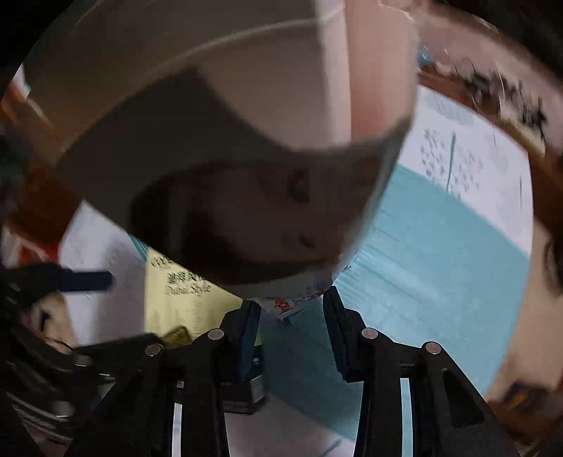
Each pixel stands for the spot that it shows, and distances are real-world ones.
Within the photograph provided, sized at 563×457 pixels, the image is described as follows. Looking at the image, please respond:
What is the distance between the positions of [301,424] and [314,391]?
31 mm

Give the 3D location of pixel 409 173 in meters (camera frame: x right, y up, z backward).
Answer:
(0.114, 0.062, -0.174)

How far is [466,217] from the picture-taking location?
0.485ft

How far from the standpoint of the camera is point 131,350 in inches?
2.98

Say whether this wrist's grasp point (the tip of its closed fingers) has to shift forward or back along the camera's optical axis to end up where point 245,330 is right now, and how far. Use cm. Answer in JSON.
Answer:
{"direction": "back", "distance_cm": 4.3}

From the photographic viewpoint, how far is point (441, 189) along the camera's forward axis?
0.163 metres

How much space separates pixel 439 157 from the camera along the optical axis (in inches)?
6.91

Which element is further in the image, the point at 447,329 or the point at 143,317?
the point at 143,317

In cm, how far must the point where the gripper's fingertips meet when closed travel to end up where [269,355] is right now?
5.1

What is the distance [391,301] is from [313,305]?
0.057 metres

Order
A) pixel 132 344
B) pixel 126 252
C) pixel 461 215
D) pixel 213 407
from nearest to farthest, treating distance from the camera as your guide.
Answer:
pixel 213 407, pixel 132 344, pixel 461 215, pixel 126 252

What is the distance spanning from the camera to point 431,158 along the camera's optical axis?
0.177m

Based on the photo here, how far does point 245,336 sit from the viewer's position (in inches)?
3.32

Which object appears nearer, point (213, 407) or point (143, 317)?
point (213, 407)

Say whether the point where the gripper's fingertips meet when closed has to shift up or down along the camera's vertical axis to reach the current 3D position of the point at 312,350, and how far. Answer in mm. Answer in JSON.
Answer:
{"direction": "down", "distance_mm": 41}

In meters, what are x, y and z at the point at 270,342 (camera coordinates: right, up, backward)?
(-0.013, -0.075, -0.143)

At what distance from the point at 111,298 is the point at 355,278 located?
0.856ft

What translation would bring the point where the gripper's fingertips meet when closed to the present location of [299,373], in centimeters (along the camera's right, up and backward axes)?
(0.7, -5.8, -0.2)

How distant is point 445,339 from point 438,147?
19.5 cm

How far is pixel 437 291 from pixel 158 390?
17.9 cm

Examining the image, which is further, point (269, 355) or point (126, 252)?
point (126, 252)

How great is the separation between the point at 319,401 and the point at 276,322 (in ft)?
0.224

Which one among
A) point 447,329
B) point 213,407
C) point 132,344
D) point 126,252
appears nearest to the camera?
point 213,407

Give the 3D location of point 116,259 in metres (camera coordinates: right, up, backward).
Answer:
(-0.210, -0.024, -0.200)

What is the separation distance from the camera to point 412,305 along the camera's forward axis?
0.134 meters

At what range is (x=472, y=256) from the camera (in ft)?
0.442

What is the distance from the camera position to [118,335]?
0.163 m
